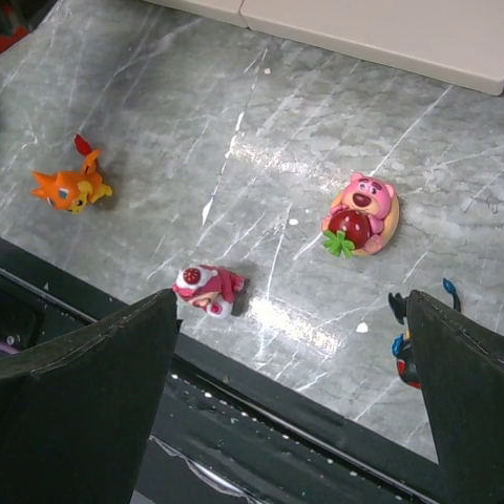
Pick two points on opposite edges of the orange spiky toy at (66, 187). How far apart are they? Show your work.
True span ≈ 6.1 cm
Endpoints: (49, 202), (97, 161)
Span in pixels = √((97 − 49)² + (202 − 161)²) = 63 px
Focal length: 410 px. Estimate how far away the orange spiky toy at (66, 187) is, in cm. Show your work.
Distance from the camera = focal length × true span ÷ span in pixels = 410 × 6.1 ÷ 63 = 39.7 cm
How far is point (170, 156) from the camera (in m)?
0.403
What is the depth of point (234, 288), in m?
0.356
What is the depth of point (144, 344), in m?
0.120
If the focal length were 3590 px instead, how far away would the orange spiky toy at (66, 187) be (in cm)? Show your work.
Distance from the camera = focal length × true span ÷ span in pixels = 3590 × 6.1 ÷ 63 = 347.6 cm
